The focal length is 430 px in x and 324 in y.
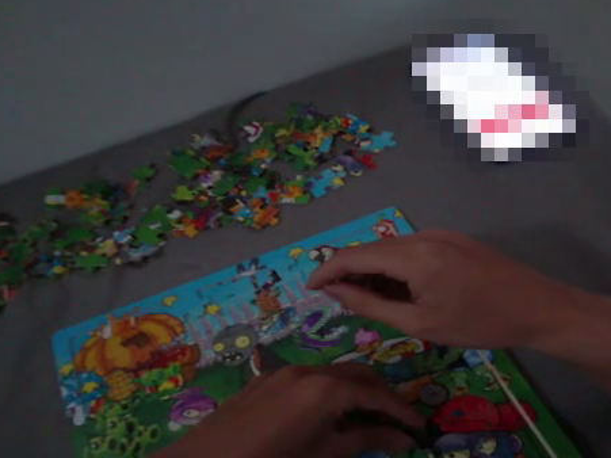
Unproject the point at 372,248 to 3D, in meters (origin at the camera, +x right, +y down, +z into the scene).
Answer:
(0.032, 0.012, 0.204)

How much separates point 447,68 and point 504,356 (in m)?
0.32

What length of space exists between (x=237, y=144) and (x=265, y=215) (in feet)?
0.34

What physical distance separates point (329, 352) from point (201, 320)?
107 millimetres

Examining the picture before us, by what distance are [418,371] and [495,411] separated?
5.8cm

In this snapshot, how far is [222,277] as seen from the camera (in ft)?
1.17

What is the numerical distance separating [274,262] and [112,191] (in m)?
0.19

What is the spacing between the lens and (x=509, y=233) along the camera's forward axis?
0.30m

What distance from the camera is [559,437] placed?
8.13 inches

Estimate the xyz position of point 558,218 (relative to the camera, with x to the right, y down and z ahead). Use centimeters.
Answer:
(18.3, -1.3, 29.4)

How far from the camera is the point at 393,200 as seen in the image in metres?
0.35

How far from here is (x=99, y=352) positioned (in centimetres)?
35.3

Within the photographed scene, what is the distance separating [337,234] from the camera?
34.7cm

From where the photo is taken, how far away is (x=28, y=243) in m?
0.44

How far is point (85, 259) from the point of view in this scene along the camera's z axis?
1.335ft

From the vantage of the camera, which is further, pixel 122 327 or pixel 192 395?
pixel 122 327

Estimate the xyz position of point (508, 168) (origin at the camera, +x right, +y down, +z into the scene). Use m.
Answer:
(0.160, -0.064, 0.333)

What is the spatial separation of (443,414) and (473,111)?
311mm

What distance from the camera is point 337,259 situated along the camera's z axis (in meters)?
0.21
